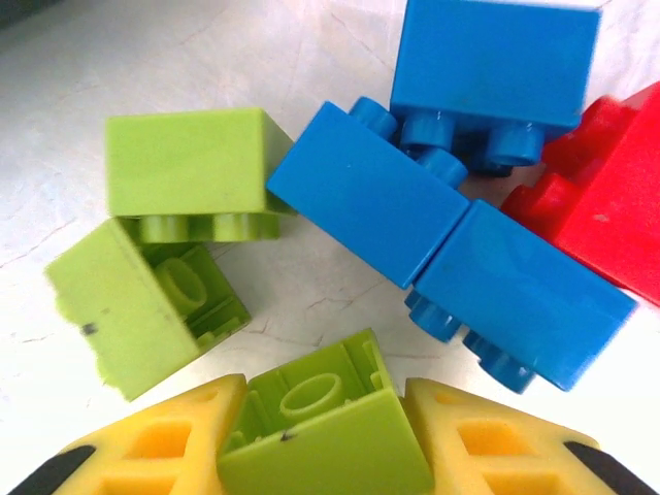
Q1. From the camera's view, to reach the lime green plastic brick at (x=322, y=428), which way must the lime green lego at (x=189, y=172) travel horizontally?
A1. right

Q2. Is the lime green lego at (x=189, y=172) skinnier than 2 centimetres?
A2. No

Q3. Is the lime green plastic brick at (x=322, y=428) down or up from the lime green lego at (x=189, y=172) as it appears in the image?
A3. down

